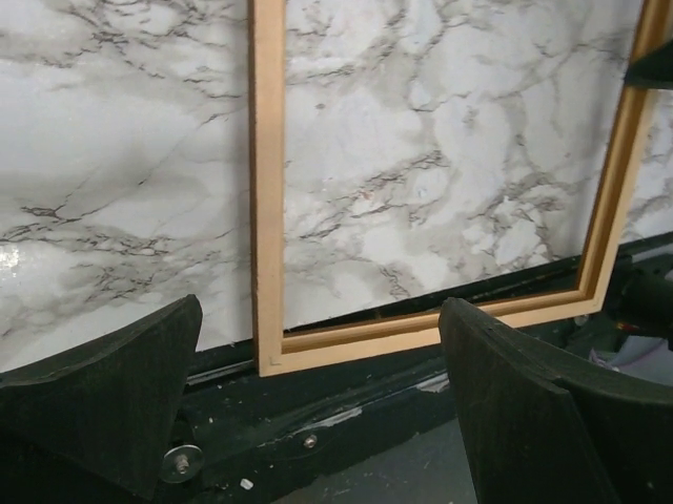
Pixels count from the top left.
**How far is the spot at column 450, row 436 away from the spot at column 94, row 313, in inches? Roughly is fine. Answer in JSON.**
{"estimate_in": 14}

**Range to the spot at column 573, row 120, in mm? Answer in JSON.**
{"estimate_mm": 370}

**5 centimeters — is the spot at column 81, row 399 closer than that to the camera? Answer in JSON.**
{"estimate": false}

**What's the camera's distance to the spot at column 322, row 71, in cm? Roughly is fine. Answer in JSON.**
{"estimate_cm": 25}

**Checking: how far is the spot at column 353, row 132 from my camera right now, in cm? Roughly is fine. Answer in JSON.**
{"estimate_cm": 27}

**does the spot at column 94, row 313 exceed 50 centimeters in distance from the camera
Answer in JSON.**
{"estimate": false}

